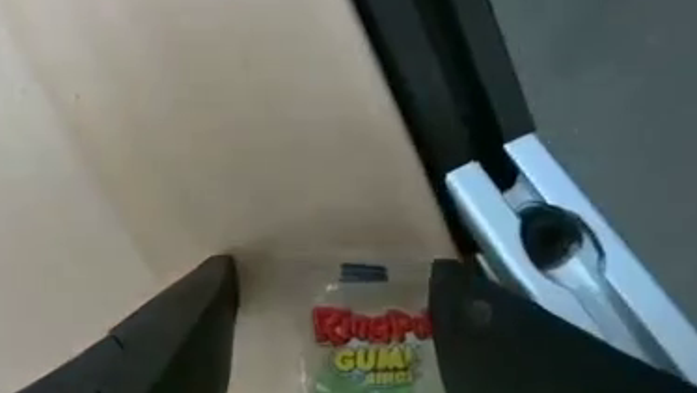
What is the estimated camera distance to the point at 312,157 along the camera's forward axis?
0.352 feet

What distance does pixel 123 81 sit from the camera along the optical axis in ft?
0.314

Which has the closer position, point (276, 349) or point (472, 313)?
point (472, 313)

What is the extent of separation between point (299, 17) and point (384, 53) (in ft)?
0.055

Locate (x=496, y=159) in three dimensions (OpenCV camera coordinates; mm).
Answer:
(27, -7, 115)

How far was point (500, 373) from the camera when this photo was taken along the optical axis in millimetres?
82

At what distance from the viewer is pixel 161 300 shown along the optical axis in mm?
82

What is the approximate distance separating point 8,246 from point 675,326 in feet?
0.365

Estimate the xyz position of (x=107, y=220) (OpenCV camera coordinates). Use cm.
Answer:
(-4.2, 0.4, 10.1)

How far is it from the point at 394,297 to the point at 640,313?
1.61 inches

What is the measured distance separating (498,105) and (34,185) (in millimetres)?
82

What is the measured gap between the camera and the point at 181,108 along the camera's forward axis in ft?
0.326

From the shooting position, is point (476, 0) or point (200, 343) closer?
point (200, 343)

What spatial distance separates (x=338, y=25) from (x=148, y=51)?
0.032 meters

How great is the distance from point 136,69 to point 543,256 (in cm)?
7.6

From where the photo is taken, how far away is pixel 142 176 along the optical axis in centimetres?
10.1

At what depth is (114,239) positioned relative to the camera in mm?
102

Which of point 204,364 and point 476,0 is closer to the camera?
point 204,364

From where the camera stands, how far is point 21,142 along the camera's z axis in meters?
0.094

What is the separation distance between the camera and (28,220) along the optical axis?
3.85 inches

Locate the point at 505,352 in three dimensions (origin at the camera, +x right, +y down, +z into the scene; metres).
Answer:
(0.020, 0.020, 0.080)
